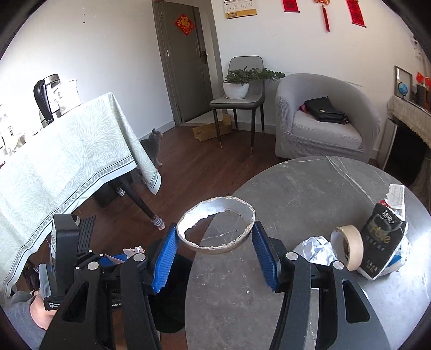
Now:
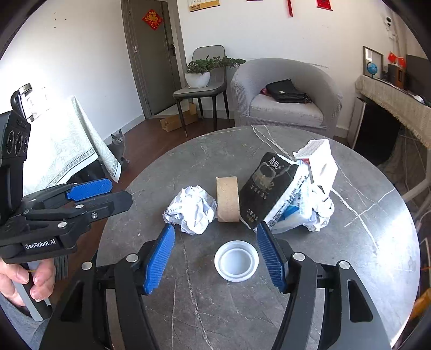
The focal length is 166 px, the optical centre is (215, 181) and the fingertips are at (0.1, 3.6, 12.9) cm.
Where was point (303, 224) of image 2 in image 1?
[398, 268]
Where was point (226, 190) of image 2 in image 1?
[354, 243]
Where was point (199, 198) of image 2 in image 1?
[329, 251]
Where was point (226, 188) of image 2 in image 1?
[352, 241]
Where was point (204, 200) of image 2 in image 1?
[332, 253]
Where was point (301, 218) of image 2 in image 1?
[400, 264]
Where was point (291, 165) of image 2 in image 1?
[402, 222]
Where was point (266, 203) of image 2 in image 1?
[383, 255]
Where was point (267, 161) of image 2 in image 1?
[380, 213]
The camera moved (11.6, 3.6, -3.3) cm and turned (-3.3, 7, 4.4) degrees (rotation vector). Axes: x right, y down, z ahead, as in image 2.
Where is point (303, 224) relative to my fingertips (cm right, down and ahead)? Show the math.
Match in image 1: (398, 268)
Lens distortion: too large to triangulate
Depth ≈ 14.4 cm
Right of the camera ≈ 8.8 cm
Down from the camera ≈ 4.3 cm
Offset = (right, down, depth) - fingertips = (8.8, 4.3, 14.4) - (0.1, 3.6, 12.9) = (8.7, 0.7, 1.5) cm
Between the fingers? no
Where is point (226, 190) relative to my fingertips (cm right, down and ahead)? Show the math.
Match in image 1: (354, 243)
Lens distortion: too large to triangulate
Depth ≈ 16.2 cm
Right of the camera = (x - centre x) · depth / focal length = (226 - 215) · 16.2 / 166 = 1.1 cm
Down from the camera = (y - centre y) · depth / focal length = (190 - 181) · 16.2 / 166 = 0.9 cm
Offset = (right, down, depth) - fingertips = (1.1, 0.9, 16.2) - (0.1, 3.6, 12.9) = (1.0, -2.7, 3.3) cm
Between the fingers? no
